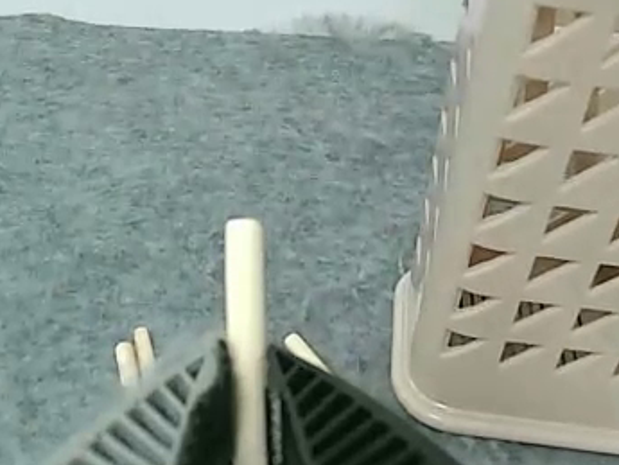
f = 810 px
Question: Is the wooden chopstick at (x=244, y=291) or pixel (x=45, y=284) the nearer one?
a) pixel (x=45, y=284)
b) the wooden chopstick at (x=244, y=291)
Answer: b)

Question: Does the gap between the lens and pixel (x=295, y=291) exceed 10 cm?
a) No
b) Yes
Answer: b)

Question: Depth comparison between pixel (x=162, y=254) and pixel (x=447, y=153): which is farther?
a) pixel (x=447, y=153)
b) pixel (x=162, y=254)
Answer: b)

